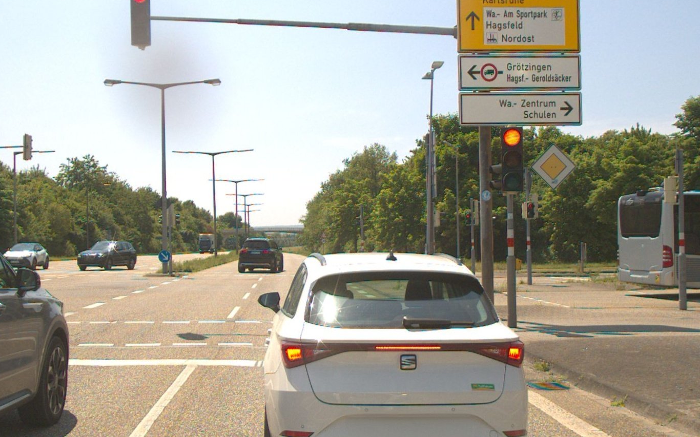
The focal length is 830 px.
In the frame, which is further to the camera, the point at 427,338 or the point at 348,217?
the point at 348,217

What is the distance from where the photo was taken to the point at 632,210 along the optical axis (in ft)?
77.2

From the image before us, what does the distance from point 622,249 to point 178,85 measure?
24049mm

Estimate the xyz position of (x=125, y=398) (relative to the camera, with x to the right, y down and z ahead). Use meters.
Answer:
(-2.22, 1.70, 8.04)

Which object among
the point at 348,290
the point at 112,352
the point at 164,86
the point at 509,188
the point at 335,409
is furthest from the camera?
the point at 164,86

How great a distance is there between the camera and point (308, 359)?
4854 millimetres

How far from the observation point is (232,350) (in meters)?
12.0

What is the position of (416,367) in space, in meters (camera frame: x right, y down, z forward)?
(0.38, 0.81, 4.73)

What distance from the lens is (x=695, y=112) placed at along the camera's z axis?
2280 inches

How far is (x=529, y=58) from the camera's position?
17.3 metres

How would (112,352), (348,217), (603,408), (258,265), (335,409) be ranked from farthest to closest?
(348,217) > (258,265) > (112,352) > (603,408) > (335,409)

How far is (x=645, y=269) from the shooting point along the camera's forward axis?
75.6ft

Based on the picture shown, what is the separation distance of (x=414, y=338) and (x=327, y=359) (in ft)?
1.73

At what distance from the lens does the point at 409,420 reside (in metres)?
4.77

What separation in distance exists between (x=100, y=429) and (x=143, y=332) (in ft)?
25.0

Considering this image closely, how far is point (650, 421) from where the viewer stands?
713 centimetres

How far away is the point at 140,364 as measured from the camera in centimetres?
1051

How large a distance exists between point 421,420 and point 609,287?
81.0 feet

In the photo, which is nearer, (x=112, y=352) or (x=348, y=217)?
(x=112, y=352)

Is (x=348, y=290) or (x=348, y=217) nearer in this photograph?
(x=348, y=290)

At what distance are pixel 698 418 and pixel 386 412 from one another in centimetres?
346

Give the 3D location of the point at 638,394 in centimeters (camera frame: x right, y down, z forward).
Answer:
(273, 159, 790)

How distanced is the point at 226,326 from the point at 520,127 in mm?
6409
